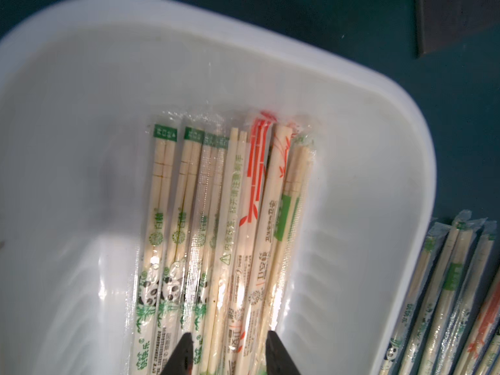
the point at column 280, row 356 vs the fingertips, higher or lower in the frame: lower
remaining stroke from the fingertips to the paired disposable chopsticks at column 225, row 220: 5 cm
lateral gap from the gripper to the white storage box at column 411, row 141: 7 cm to the right
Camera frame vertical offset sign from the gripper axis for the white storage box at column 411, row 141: up
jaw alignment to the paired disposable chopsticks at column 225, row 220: 0 cm to the left, then 2 cm up
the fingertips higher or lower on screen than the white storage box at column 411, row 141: lower
